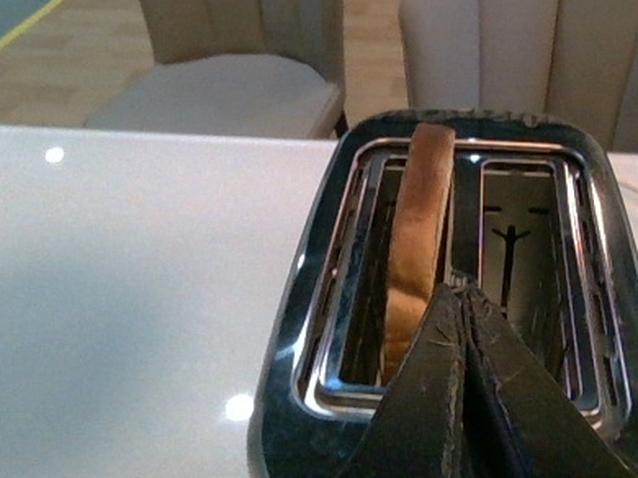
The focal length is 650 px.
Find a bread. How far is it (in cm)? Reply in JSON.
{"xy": [416, 233], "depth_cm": 26.4}
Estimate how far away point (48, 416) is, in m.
0.445
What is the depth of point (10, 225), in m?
0.602
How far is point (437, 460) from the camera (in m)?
0.065
